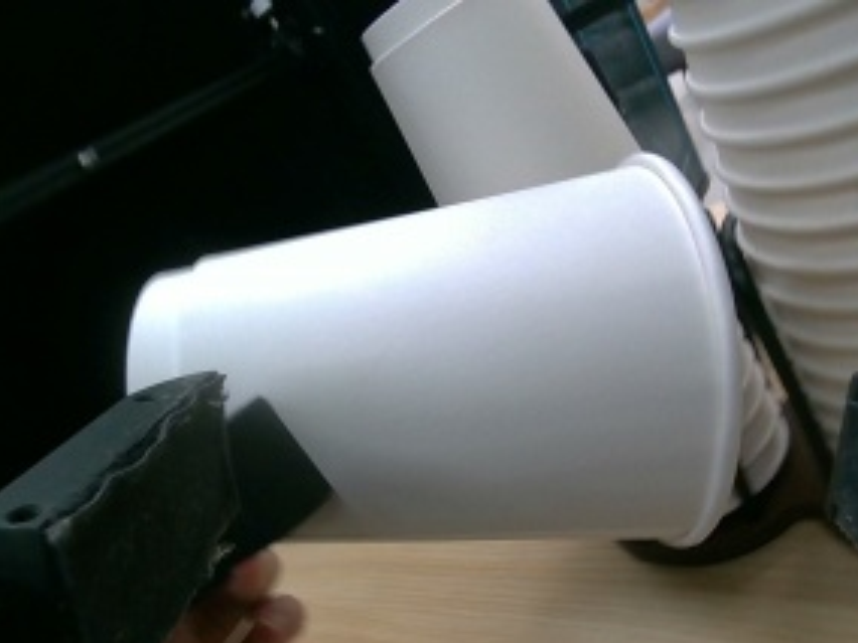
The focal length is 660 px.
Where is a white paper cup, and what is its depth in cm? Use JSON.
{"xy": [503, 393], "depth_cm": 12.2}
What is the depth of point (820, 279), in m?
0.191
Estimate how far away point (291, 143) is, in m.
1.394
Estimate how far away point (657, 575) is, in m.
0.292
